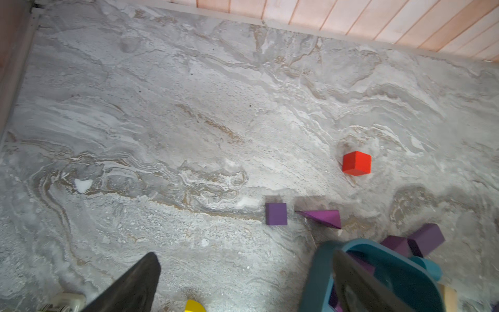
I want a half-size crop that excludes the part of the teal storage bin at [404, 276]. Which half do I discard, left or right?
right

Does nudging the purple cube at [276, 211] toward the right edge of the picture mean closing in on the purple brick at [427, 238] sideways?
yes

If I want to set a napkin beside the purple brick at [427, 238] on the side facing the purple cube at [276, 211], which side of the purple brick at [427, 238] is that in the image, right or left?
left

